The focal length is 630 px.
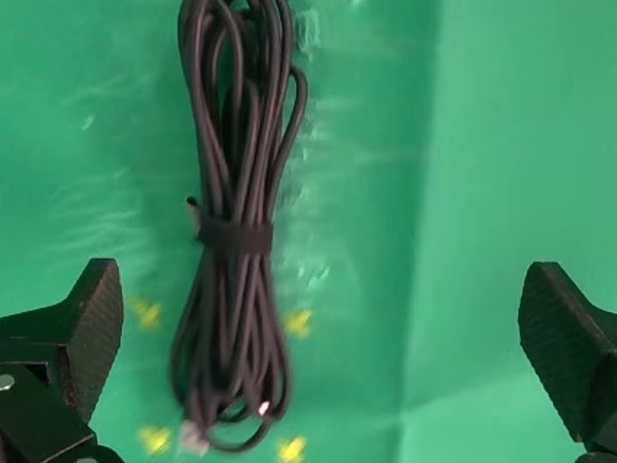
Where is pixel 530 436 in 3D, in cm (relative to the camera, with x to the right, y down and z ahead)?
(9.5, 8.7, 27.0)

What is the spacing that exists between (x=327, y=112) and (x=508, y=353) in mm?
123

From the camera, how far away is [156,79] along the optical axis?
232mm

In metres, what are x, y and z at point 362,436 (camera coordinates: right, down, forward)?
(0.023, 0.087, 0.267)

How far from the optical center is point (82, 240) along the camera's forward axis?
0.801 feet

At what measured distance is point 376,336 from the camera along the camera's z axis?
0.257m

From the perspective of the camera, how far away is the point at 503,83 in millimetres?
237

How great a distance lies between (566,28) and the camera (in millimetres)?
233

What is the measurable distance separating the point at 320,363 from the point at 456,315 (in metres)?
0.059

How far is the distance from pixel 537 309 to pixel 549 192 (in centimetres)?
11.0

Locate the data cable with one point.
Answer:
[234,206]

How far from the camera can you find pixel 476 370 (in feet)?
0.860

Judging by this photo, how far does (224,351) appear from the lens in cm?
24.3

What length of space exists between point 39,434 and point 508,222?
199 mm

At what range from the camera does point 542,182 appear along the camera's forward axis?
0.805 ft
